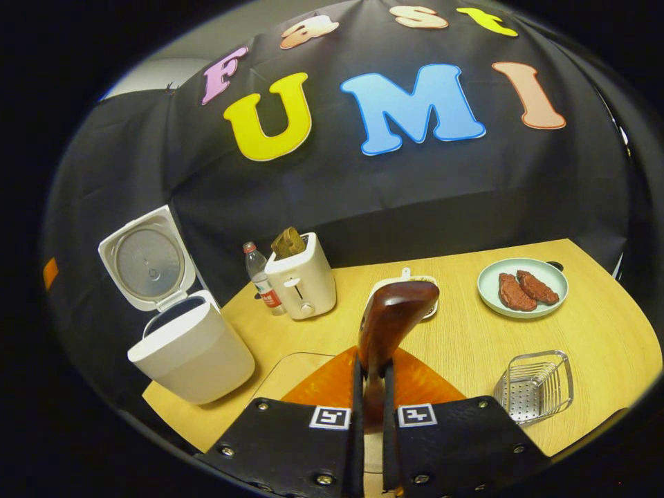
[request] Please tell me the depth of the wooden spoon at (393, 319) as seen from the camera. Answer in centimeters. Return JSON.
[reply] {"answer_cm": 8.3}
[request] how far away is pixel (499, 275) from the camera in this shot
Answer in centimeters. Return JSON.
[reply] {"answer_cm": 40.6}
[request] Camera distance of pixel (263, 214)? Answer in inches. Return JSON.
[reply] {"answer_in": 29.3}
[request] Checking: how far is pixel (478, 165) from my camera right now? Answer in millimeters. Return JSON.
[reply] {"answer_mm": 464}
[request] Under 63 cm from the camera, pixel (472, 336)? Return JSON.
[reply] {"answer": true}
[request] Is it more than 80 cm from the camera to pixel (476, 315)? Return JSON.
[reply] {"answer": false}
